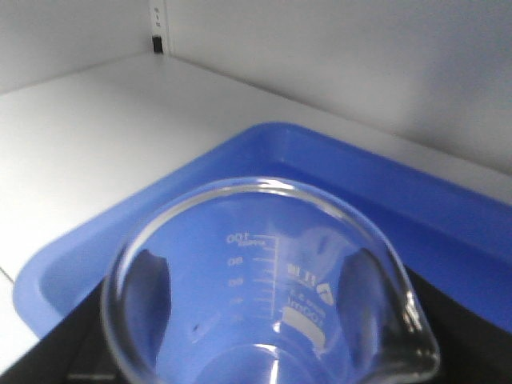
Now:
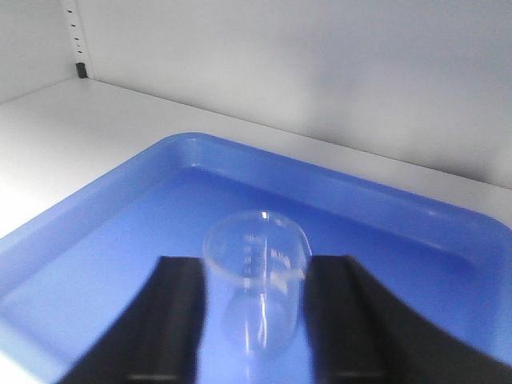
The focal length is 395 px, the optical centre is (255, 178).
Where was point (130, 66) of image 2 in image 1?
[210, 45]
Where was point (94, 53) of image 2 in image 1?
[172, 27]
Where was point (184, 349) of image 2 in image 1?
on the gripper
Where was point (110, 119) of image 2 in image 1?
[187, 99]
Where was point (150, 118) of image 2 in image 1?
[230, 102]
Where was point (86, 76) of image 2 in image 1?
[161, 51]
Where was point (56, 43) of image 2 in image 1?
[136, 14]
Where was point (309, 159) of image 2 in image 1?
[411, 166]
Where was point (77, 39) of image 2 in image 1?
[156, 10]
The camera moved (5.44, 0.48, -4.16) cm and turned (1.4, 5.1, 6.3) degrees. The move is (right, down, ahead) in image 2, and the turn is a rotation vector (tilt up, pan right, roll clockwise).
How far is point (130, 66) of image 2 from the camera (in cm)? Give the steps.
Match in image 1: (210, 45)
Lens distortion: small
Corrected for the turn = (210, 45) rotated by (-1.4, -5.1, -6.3) degrees = (160, 61)
Disparity in x = 160 - 130 = 30 px
Pixels from centre = 160 - 255 = -95 px
Depth = (focal length * move right - pixels from centre * move ahead) / disparity = (395 * 5.44 - (-95) * (-4.16)) / 30 = (2148.8 - 395.2) / 30 = 1753.6 / 30 = 58.5 cm
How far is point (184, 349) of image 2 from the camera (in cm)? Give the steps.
Match in image 1: it moves with the camera, so can't triangulate
Depth by eye ~ 7.2 cm
